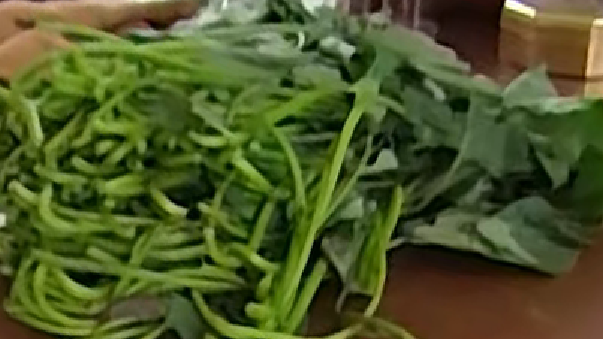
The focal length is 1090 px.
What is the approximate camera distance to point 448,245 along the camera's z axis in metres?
0.573

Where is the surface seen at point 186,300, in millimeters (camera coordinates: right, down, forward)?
(-52, 59, 489)

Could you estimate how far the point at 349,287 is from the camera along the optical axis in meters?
0.543

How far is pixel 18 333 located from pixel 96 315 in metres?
0.055

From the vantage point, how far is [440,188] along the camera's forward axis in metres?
0.620

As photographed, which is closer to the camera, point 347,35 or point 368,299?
point 368,299

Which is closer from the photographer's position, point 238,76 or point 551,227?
point 238,76

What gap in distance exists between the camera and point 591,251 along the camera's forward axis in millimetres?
606

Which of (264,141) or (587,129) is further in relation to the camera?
(587,129)

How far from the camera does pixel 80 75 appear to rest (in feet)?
1.645

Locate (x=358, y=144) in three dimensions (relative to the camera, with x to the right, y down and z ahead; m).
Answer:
(0.030, -0.014, 0.593)

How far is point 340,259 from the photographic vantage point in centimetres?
55.0

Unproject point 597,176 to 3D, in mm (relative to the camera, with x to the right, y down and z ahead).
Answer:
(165, 4, 632)

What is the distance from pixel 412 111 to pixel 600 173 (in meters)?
0.122

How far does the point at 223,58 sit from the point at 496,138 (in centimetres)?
17.0

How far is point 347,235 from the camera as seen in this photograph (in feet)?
1.828

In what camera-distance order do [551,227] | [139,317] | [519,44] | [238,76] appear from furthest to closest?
[519,44] > [551,227] > [238,76] > [139,317]

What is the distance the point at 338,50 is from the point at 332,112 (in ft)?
0.196

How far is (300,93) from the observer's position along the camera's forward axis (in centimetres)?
56.6

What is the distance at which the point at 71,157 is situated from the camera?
51.3 cm

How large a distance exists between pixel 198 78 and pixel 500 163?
19.0 centimetres

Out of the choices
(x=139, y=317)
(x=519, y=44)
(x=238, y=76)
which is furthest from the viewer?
(x=519, y=44)
